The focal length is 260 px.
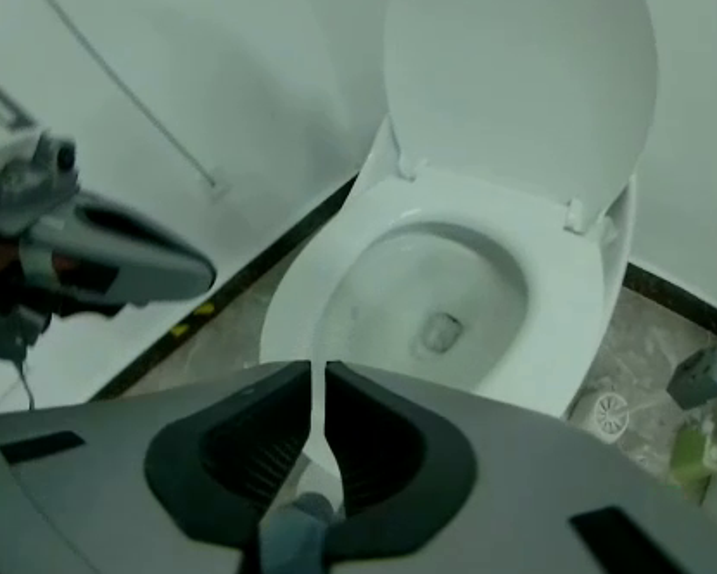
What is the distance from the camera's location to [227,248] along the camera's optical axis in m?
0.834

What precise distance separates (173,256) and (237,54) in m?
0.800

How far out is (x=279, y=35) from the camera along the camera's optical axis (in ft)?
1.818

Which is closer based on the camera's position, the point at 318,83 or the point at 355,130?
the point at 318,83

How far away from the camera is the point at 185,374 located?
0.752 meters

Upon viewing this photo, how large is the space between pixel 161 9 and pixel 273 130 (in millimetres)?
499

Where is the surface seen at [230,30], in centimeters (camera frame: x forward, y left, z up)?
(45.4, 34.5, 70.6)

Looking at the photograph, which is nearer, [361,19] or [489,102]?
[489,102]

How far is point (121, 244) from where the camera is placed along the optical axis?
93 millimetres

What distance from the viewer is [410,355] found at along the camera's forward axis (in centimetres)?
51.8

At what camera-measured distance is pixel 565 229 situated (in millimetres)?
302

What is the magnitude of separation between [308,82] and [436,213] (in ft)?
2.445

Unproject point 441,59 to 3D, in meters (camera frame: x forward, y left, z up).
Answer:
(0.292, -0.136, 0.326)

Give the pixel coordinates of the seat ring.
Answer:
(456,218)

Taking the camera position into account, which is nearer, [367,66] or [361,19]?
[361,19]

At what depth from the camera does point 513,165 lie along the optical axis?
0.330m

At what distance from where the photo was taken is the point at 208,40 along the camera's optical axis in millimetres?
433

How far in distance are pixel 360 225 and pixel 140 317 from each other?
0.766 meters
